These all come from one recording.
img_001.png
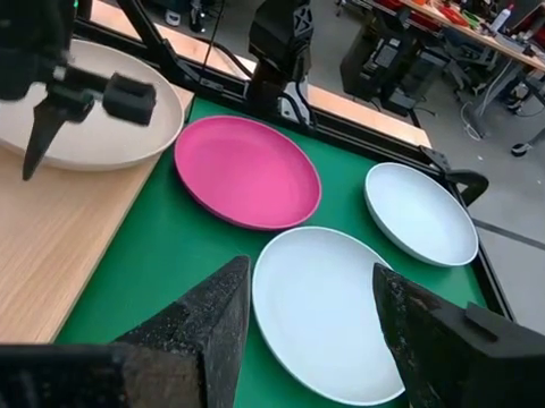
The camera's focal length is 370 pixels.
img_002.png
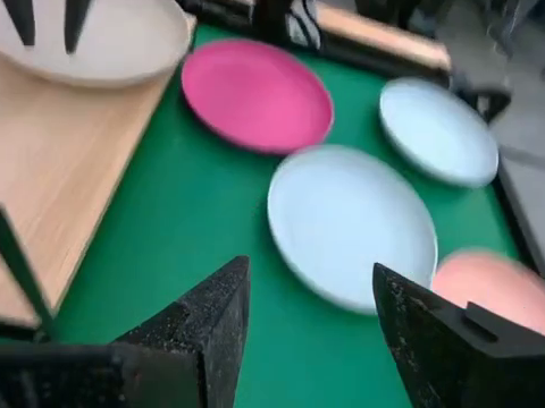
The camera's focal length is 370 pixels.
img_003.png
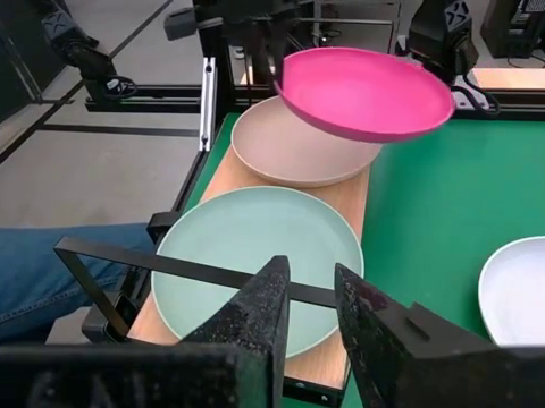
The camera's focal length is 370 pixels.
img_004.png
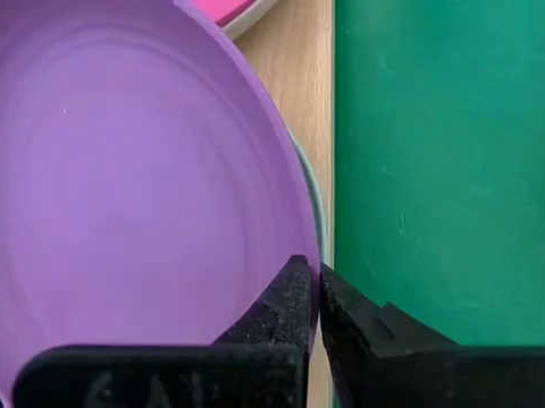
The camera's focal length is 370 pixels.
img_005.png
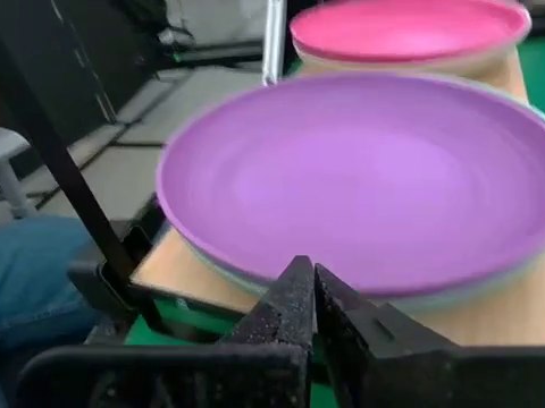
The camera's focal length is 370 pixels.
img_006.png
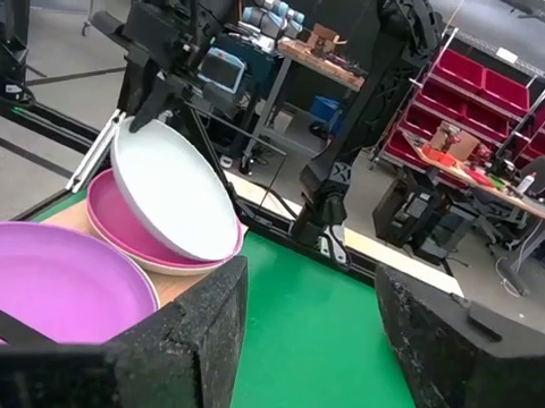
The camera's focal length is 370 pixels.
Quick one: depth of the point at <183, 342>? 2.4 inches.
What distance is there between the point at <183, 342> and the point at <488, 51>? 183.6 inches.
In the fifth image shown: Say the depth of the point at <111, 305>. 8.6 inches.
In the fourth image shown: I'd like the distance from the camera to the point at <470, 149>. 8.2 inches.
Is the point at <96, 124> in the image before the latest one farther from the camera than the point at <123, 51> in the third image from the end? Yes.
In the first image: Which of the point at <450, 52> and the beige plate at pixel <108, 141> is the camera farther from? The point at <450, 52>.
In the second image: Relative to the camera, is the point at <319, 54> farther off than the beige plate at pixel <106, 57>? Yes.
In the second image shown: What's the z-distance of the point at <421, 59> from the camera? 25.7 inches.
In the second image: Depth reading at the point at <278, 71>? 19.7 inches.
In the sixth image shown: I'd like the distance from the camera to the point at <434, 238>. 110.6 inches.
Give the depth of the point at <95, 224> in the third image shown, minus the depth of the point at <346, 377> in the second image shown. 50.3 inches.
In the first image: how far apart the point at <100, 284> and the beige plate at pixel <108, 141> 5.7 inches.
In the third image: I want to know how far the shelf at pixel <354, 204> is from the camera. 16.7 inches.
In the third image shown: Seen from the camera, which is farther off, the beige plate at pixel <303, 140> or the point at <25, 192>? The point at <25, 192>.
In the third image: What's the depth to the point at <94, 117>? 87.3 inches.
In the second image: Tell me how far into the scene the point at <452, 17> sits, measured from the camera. 118.1 inches.
